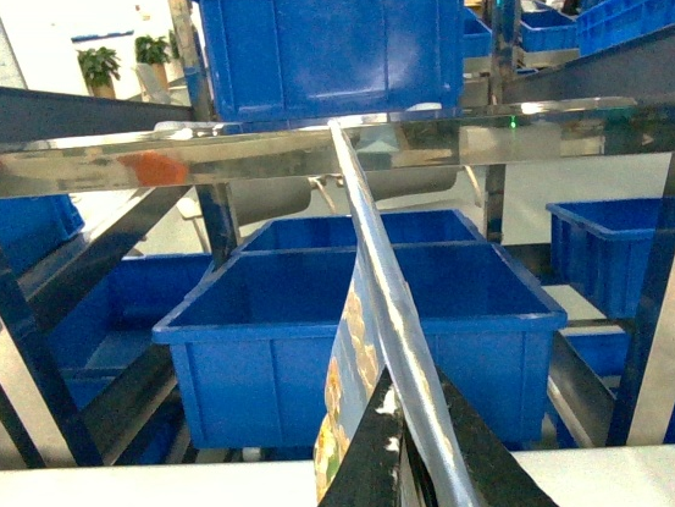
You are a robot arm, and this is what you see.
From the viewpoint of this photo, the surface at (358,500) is 6.3 centimeters away.
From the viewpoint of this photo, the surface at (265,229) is 111.3 centimeters away.
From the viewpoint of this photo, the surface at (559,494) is 44.9 centimeters away.
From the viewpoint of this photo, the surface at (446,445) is 7.3 centimeters away.
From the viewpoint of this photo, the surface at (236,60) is 63.9 centimeters away.
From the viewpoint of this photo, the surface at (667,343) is 43.3 centimeters away.
